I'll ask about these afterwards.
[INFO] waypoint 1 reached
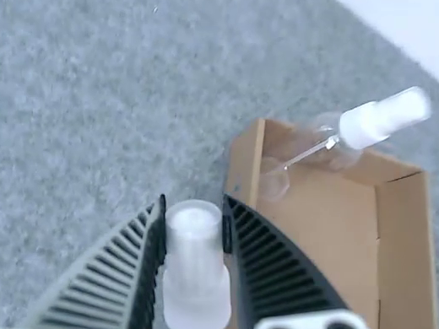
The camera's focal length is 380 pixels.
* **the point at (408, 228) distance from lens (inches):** 13
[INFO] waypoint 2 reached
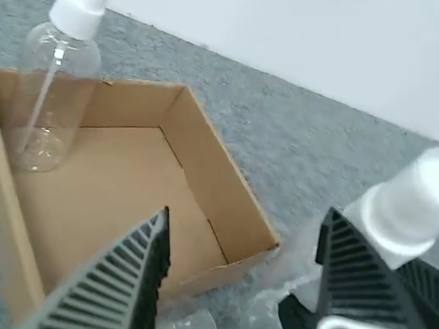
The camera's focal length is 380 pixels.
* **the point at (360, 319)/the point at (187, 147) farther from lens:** point at (187, 147)
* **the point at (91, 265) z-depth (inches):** 4
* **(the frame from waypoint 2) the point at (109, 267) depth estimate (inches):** 4
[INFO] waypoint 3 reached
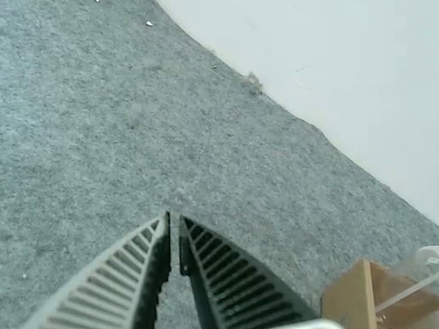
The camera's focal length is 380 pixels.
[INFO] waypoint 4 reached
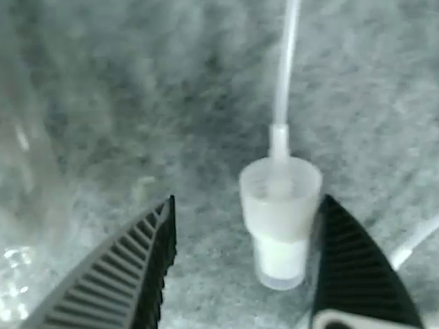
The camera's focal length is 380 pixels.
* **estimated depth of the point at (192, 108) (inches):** 4
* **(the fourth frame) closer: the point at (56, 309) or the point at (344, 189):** point at (56, 309)
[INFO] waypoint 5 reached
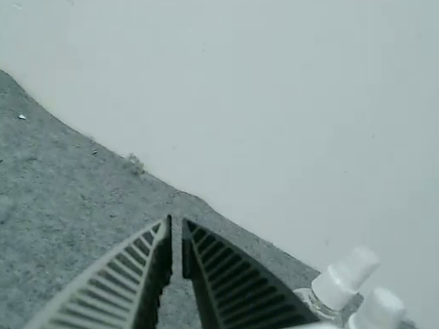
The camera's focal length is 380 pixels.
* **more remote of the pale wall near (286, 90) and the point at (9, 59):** point at (9, 59)
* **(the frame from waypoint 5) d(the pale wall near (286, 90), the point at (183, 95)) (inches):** 5
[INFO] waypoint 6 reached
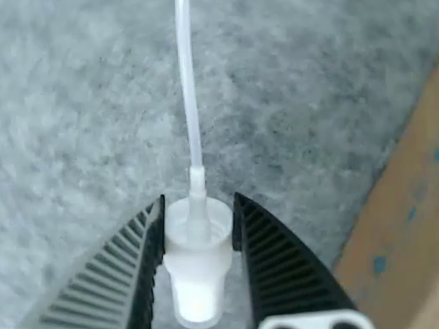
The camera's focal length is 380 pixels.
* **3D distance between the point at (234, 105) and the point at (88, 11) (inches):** 2
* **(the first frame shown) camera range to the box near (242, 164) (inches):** 11
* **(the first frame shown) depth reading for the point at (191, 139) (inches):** 12
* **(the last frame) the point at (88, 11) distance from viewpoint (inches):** 5
